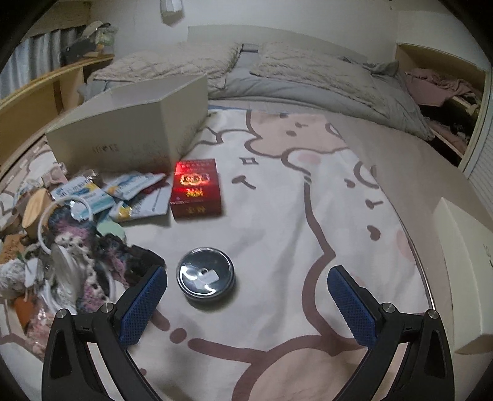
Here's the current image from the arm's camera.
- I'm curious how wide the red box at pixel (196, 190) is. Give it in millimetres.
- A grasp on the red box at pixel (196, 190) requires a jaw opening of about 55 mm.
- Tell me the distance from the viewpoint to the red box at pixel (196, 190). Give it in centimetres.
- The distance between the lens and the red box at pixel (196, 190) is 20.4 cm.
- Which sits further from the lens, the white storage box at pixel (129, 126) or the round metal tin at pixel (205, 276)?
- Of the round metal tin at pixel (205, 276) and the white storage box at pixel (129, 126), the more distant from the viewpoint is the white storage box.
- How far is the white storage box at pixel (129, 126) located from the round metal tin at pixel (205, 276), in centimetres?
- A string stretched from the white storage box at pixel (129, 126) to the round metal tin at pixel (205, 276) would measure 22.5 cm.
